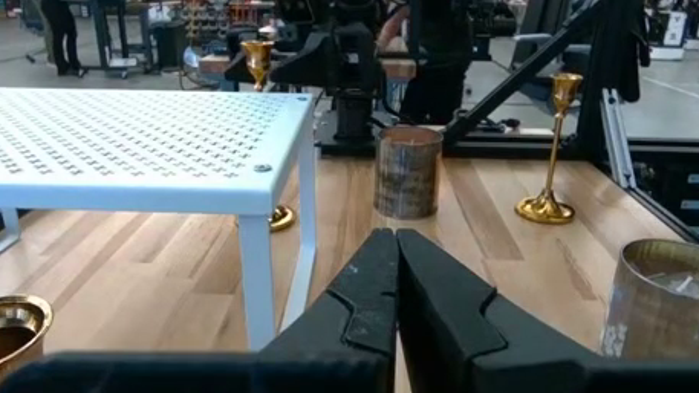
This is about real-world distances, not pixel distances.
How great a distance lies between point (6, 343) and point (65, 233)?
0.491 metres

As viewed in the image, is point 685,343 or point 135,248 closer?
point 685,343

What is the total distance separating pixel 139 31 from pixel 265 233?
4637 mm

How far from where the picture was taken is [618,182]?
29.68 inches

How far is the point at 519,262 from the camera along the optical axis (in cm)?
52.7

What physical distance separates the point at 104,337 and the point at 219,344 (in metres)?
0.096

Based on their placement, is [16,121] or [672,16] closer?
[16,121]

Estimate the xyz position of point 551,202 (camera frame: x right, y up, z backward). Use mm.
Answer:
(262, -8, -642)

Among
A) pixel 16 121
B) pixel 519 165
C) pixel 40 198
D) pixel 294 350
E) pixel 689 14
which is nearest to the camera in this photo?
pixel 294 350

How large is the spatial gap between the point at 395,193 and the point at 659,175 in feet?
1.839

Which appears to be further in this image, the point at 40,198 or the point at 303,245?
the point at 303,245

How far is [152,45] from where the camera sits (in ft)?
13.745

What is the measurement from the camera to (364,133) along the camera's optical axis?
849 millimetres

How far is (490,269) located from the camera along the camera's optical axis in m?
0.509

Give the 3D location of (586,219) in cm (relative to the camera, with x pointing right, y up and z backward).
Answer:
(30.2, -2.9, -62.9)

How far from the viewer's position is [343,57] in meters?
0.511

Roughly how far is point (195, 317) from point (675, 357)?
1.170ft

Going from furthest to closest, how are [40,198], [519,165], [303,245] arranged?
[519,165] > [303,245] > [40,198]

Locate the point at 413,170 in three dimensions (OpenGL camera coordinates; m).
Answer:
(0.076, 0.031, -0.588)

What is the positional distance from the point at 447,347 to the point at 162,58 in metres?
4.598

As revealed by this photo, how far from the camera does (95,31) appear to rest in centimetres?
429.8

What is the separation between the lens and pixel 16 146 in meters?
0.302

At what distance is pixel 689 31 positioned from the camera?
3.833m
